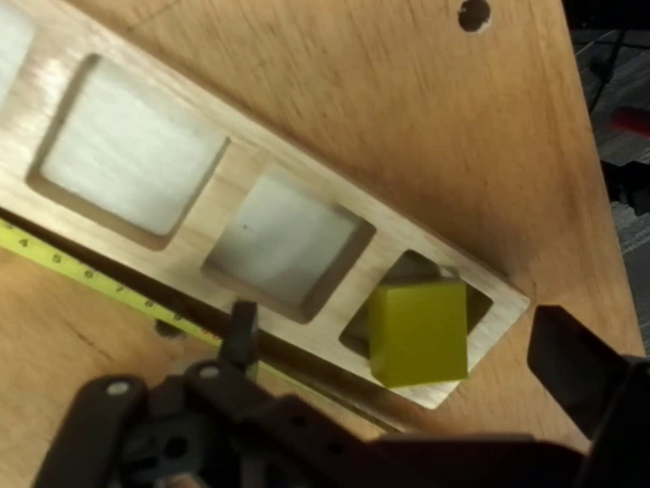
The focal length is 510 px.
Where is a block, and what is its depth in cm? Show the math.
Location: (418, 343)
Edges: (416, 283), (421, 383)
Apparent span = √((421 − 416)² + (383 − 283)²) = 100 px
Physical span ≈ 3.1 cm
Depth = focal length × physical span ÷ apparent span = 510 × 3.1 ÷ 100 = 15.8 cm
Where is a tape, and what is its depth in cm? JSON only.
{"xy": [89, 273], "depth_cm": 15.4}
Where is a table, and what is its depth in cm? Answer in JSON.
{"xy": [395, 104], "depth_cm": 15.1}
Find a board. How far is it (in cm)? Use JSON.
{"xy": [225, 192], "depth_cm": 14.0}
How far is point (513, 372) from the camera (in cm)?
20.1
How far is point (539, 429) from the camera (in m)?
0.216
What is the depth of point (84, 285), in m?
0.158
